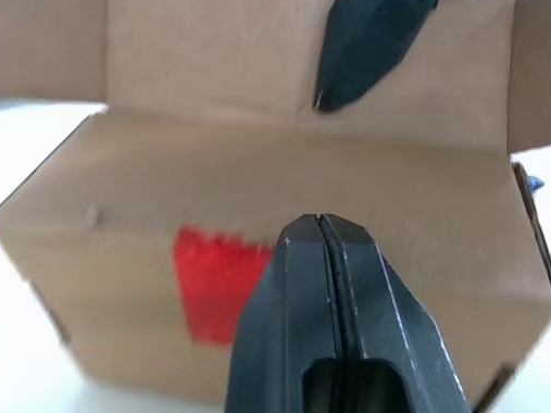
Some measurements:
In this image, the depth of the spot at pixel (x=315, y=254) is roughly 71mm.
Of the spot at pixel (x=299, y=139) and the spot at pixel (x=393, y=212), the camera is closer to the spot at pixel (x=393, y=212).
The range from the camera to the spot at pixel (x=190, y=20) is 154mm.
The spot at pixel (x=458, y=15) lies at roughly 143mm from the camera.
